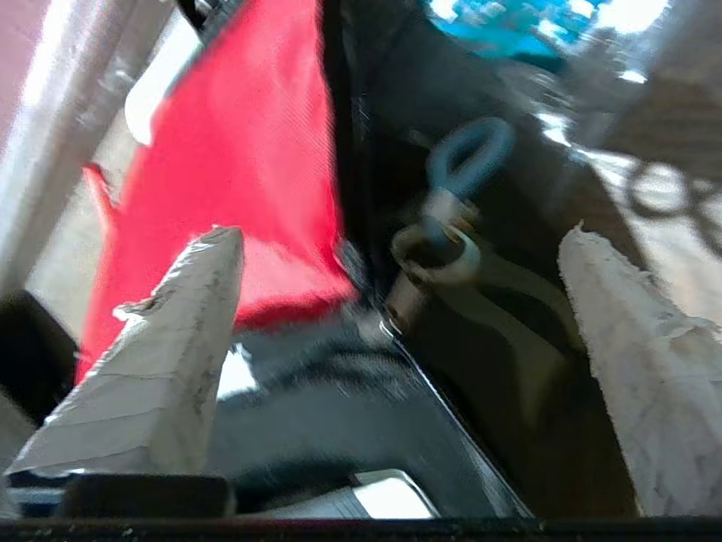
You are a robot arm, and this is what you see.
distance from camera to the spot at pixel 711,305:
25.4 cm.
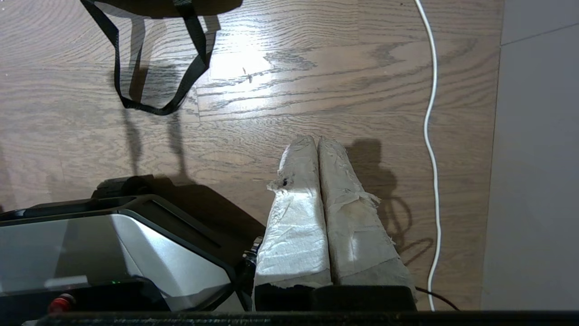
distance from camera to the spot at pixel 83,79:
57.9 cm.
